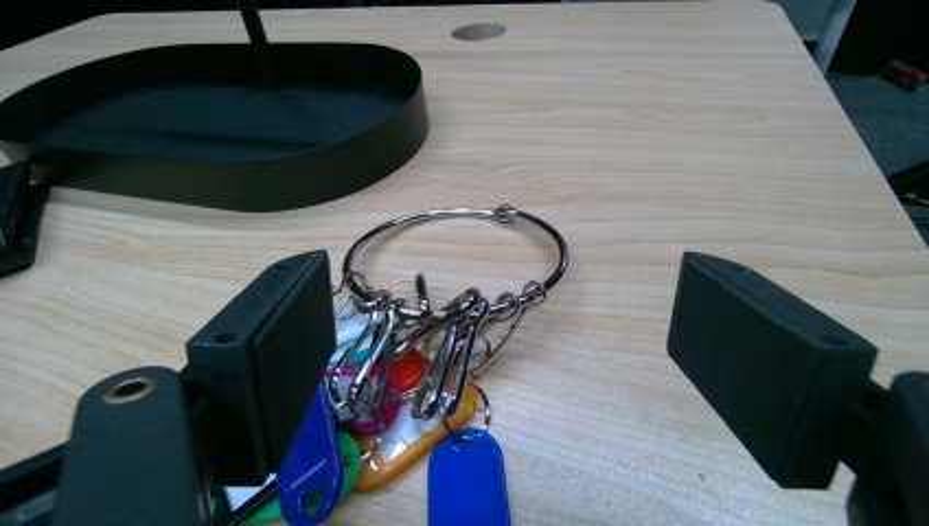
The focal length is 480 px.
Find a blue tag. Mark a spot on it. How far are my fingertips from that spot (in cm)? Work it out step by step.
Where the fingertips would meet: at (501, 290), depth ≈ 11.2 cm
Blue tag: at (469, 500), depth ≈ 12.4 cm
Ahead = object depth - fingertip depth = 12.4 - 11.2 = 1.2 cm
Right of the fingertips ≈ -0.7 cm
Down from the fingertips ≈ 5.6 cm
Straight-line distance = √(ahead² + right² + down²) = √(1.2² + (-0.7)² + 5.6²) = 5.8 cm
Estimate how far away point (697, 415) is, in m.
0.141
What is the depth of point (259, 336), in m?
0.069
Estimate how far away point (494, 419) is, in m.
0.147
